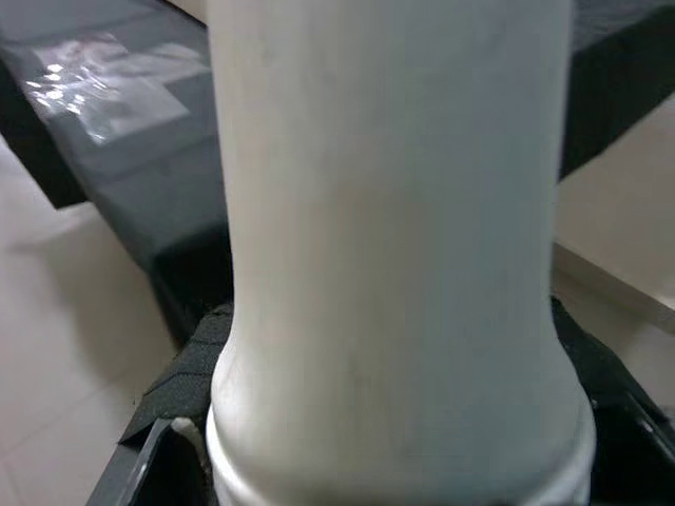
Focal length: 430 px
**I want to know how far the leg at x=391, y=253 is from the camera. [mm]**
Roughly 49 mm from the viewpoint.

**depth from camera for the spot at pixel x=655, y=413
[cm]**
Roughly 6.1 cm from the viewpoint.

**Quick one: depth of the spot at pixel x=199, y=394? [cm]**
6.4 cm from the camera.

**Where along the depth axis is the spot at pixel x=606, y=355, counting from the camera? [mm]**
70 mm or so.

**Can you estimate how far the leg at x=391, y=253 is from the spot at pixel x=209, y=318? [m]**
That's roughly 0.052 m.

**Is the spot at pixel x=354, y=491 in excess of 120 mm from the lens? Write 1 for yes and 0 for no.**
0

